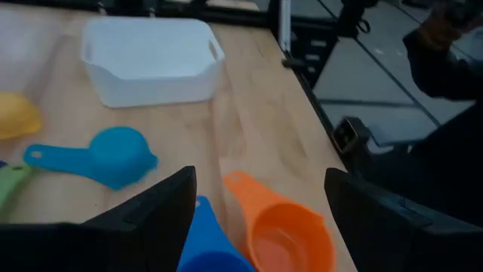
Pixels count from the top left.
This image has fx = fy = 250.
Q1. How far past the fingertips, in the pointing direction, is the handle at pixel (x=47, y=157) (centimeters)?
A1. 15.8 cm

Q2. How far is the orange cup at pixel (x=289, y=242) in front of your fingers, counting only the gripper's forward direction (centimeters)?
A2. 12.0 cm

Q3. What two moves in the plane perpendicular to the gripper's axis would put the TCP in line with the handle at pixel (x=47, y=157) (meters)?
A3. Left by 0.236 m, down by 0.061 m

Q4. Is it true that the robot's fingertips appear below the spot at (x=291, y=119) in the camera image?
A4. Yes

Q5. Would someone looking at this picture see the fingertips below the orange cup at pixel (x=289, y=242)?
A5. No

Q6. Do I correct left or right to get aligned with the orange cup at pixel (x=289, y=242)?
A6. Right

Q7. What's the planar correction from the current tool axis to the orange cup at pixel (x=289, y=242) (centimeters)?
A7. Right by 4.1 cm, down by 14.6 cm

